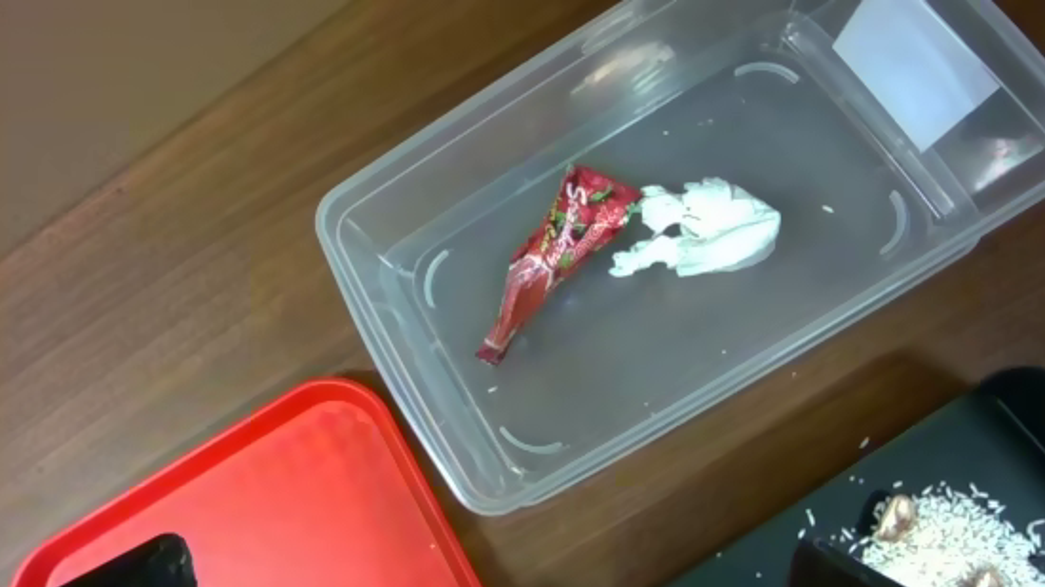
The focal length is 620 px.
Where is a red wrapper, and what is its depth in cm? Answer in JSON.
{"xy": [551, 257], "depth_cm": 37.3}
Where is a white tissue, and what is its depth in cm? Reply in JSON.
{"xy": [703, 227], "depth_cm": 35.2}
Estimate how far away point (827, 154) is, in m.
0.371
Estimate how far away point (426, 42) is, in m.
0.443
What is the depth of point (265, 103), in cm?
46.0
